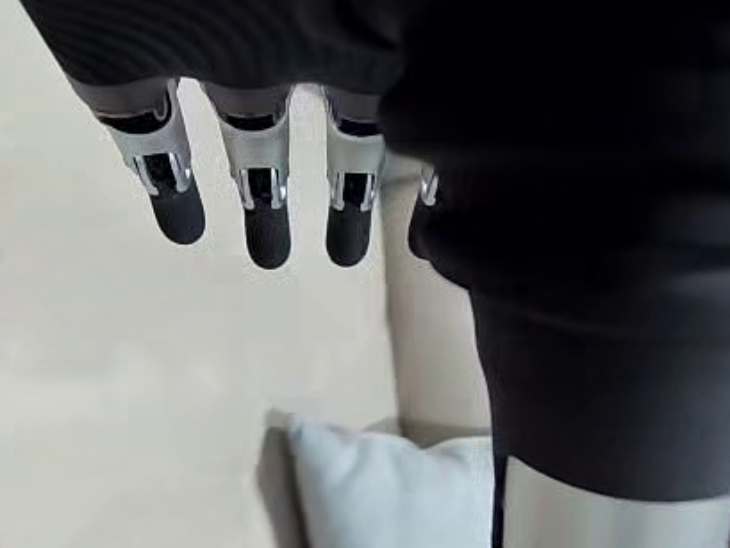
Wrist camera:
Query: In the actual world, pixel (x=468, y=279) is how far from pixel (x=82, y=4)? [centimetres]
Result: ~6.5cm
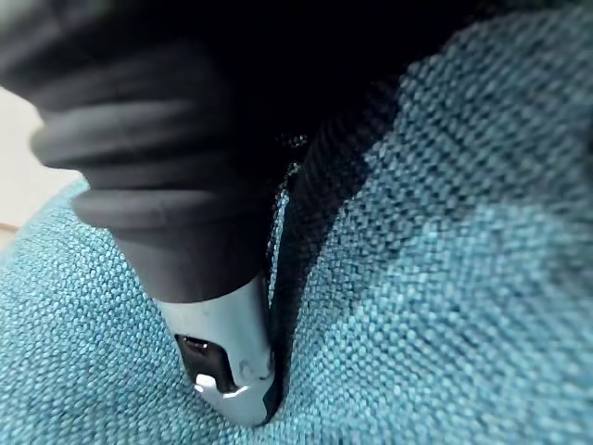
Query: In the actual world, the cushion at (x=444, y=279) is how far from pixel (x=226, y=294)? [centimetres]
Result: ~4.6cm
